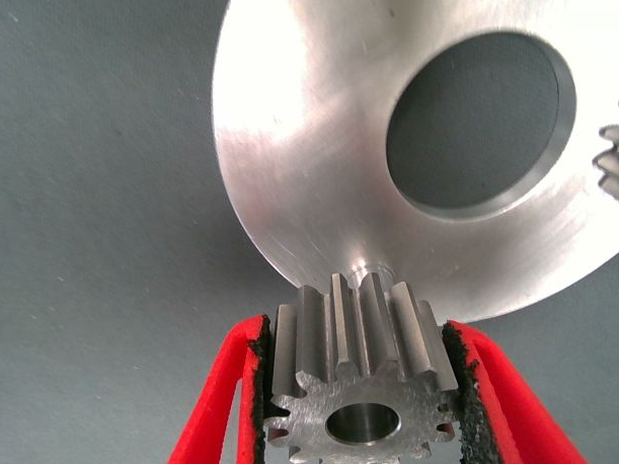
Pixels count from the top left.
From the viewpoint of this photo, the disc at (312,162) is 10.4 cm away.
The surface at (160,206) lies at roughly 11.4 cm from the camera.
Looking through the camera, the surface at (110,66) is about 9.5 cm away.
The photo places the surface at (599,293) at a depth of 14.3 cm.
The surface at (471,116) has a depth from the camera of 10.6 cm.
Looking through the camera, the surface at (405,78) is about 9.5 cm away.
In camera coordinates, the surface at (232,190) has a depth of 10.6 cm.
